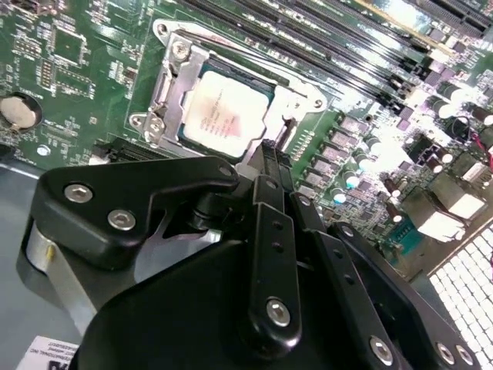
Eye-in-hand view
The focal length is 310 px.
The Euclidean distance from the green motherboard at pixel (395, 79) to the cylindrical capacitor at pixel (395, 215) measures 9.1 cm.
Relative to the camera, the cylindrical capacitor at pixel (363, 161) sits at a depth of 18.7 cm.
